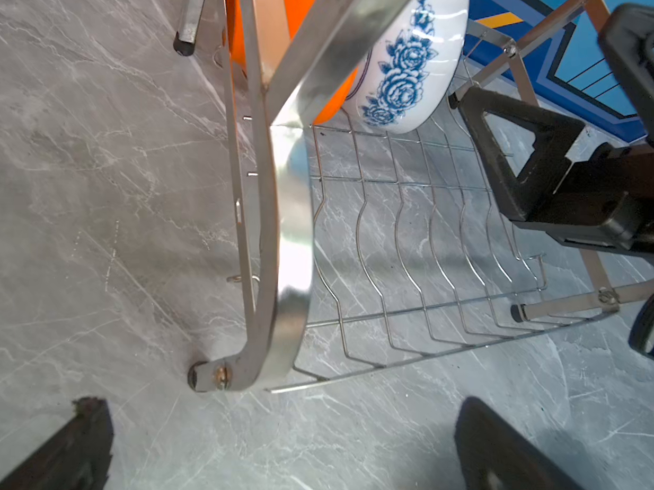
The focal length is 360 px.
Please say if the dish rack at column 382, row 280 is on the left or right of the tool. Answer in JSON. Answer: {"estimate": "right"}
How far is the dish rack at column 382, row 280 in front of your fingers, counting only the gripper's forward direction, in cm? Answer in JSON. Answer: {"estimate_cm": 17.7}
